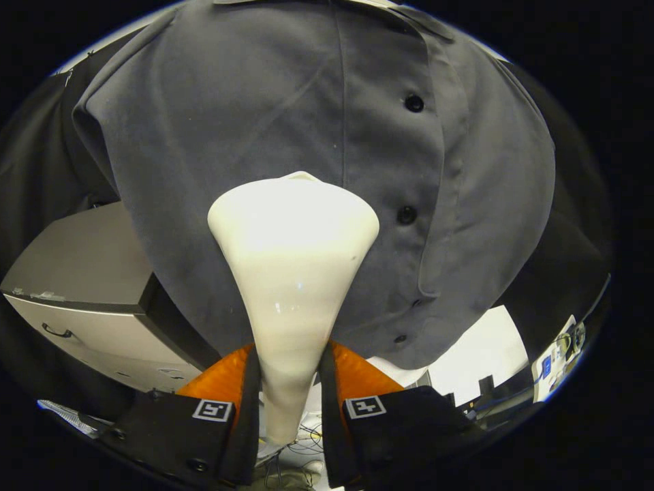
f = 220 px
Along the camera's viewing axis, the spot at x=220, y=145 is 12.0 centimeters out.
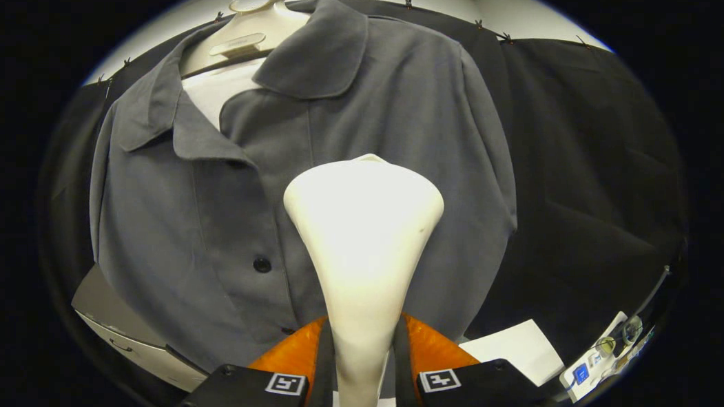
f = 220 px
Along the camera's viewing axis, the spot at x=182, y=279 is 16.1 centimeters out.
